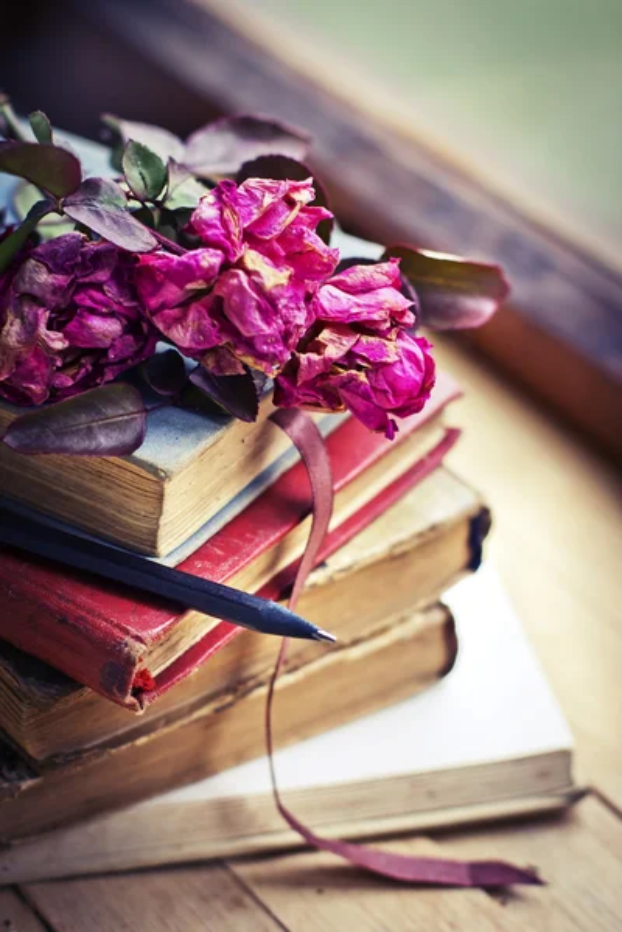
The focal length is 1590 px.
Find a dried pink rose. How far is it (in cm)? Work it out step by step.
Pixel: (241, 275)
Edge pixels: (185, 353), (310, 179)
Span in the image = √((310 − 185)² + (353 − 179)²) = 214 px
Actual span ≈ 5.4 cm
Depth = focal length × actual span ÷ span in the image = 1590 × 5.4 ÷ 214 = 40.1 cm
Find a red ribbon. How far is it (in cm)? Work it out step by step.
Pixel: (341, 847)
Edge pixels: (276, 413), (415, 879)
Span in the image = √((415 − 276)² + (879 − 413)²) = 486 px
Actual span ≈ 14.6 cm
Depth = focal length × actual span ÷ span in the image = 1590 × 14.6 ÷ 486 = 47.8 cm
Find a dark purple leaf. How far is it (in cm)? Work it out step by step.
Pixel: (451, 288)
Edge pixels: (383, 258), (498, 306)
Span in the image = √((498 − 383)² + (306 − 258)²) = 125 px
Actual span ≈ 3.9 cm
Depth = focal length × actual span ÷ span in the image = 1590 × 3.9 ÷ 125 = 49.6 cm
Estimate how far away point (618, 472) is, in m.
0.647
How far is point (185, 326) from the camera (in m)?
0.402
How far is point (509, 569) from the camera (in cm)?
59.7
